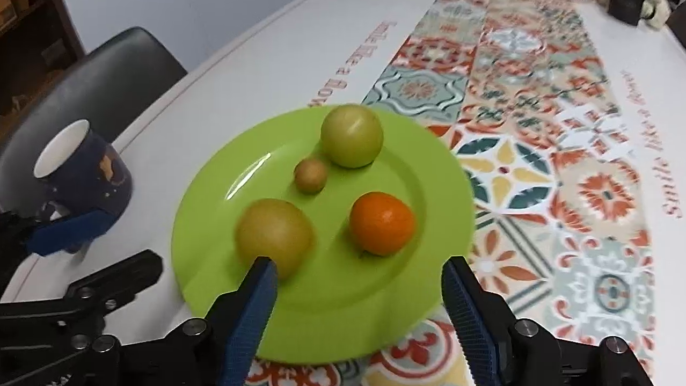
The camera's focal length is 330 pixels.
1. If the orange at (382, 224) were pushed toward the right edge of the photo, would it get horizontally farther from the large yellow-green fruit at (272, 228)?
yes
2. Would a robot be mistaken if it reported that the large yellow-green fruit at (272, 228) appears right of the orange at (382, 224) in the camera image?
yes
